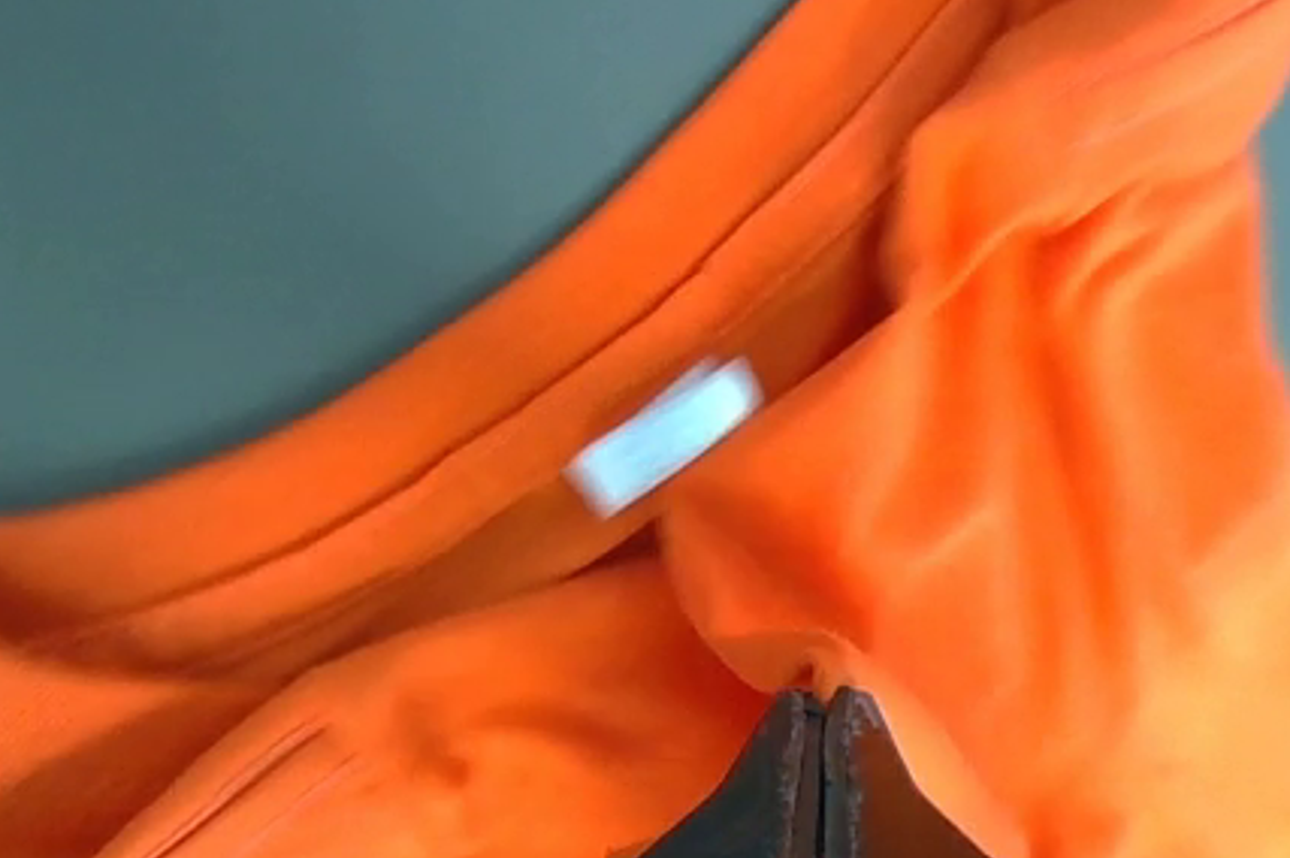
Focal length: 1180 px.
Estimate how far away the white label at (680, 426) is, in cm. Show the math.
Actual size ≈ 3.0 cm
Opposite edges: (584, 497), (754, 372)
Size in the image = sqrt((754 - 584)^2 + (497 - 372)^2) = 211 px
Distance from the camera = focal length * actual size / size in the image = 1180 * 3.0 / 211 = 16.8 cm
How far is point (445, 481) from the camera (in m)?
0.161
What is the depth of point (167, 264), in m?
0.137
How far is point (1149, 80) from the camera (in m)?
0.161
